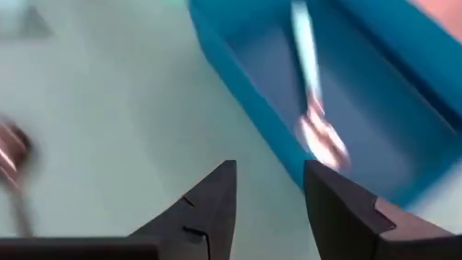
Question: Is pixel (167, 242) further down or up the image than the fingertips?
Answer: In the image, pixel (167, 242) appears further down.

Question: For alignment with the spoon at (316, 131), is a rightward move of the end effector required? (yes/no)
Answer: yes

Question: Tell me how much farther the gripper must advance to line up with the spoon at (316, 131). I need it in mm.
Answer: Roughly 162 millimeters.

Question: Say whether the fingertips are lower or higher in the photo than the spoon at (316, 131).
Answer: In the photo, the fingertips appear lower than the spoon at (316, 131).

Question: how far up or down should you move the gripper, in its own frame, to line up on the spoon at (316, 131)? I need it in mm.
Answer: Shift 43 millimeters down.

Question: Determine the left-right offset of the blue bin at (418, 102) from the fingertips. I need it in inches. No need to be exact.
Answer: Best guess: 7 inches right.

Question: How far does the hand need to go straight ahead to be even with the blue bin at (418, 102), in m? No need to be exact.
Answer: I'd say 0.21 meters.

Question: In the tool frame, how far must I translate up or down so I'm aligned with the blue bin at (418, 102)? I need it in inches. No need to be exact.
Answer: You'd move 1 inch down.

